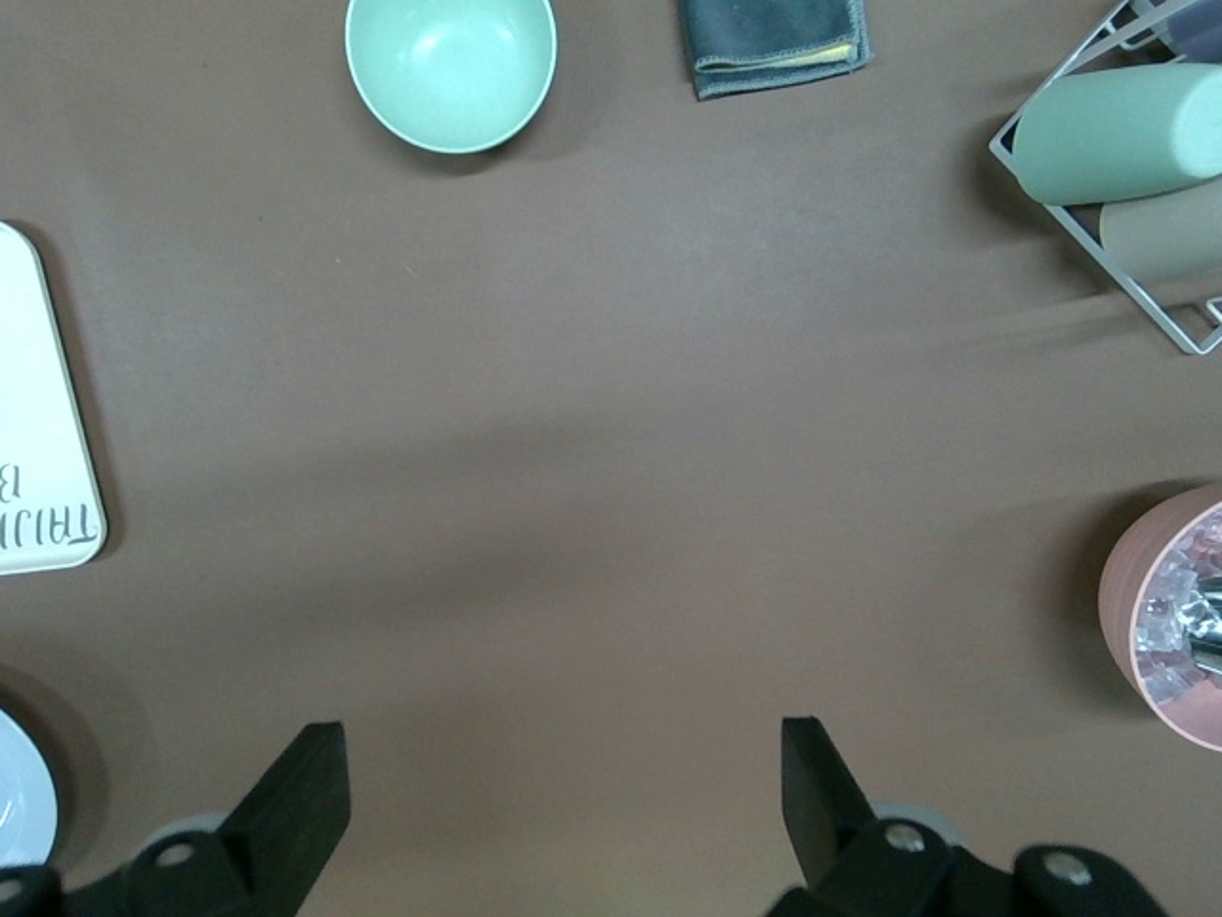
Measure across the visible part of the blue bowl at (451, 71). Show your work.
Actual span ≈ 13.1 cm
Opposite edges: (354, 76), (550, 76)
Span in the image = 550 - 354 = 196 px
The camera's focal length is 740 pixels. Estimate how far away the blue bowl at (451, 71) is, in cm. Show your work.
Depth = focal length * actual span / span in the image = 740 * 13.1 / 196 = 49.5 cm
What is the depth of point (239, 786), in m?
0.62
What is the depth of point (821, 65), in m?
0.52
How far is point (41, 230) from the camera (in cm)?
54.2
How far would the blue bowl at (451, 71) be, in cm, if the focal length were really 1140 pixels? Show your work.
Depth = focal length * actual span / span in the image = 1140 * 13.1 / 196 = 76.2 cm
